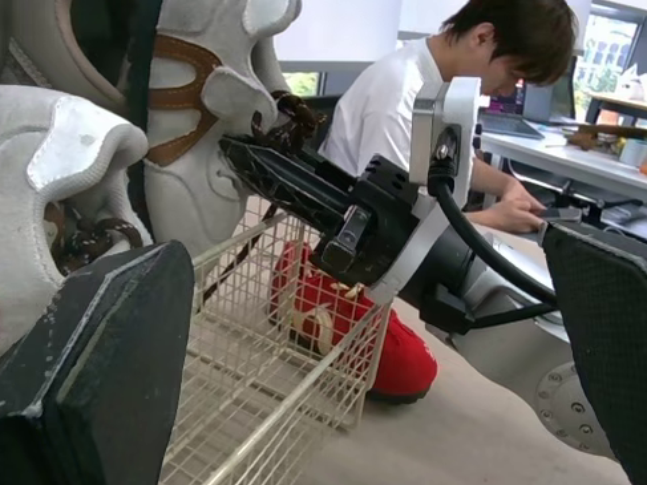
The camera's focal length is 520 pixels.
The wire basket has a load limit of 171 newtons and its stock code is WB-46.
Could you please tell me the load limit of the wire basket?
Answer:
171 newtons
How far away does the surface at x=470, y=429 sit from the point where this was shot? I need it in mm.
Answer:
358 mm
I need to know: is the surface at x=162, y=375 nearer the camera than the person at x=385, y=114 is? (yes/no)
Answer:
Yes
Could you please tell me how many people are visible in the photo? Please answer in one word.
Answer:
One
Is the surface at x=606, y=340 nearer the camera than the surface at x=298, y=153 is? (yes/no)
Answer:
Yes
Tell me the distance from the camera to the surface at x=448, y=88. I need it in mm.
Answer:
231 mm
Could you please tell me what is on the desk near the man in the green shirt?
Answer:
The man's shirt is actually white rather than green, and there is a laptop on the desk near him.
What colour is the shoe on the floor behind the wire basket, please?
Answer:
Bright red
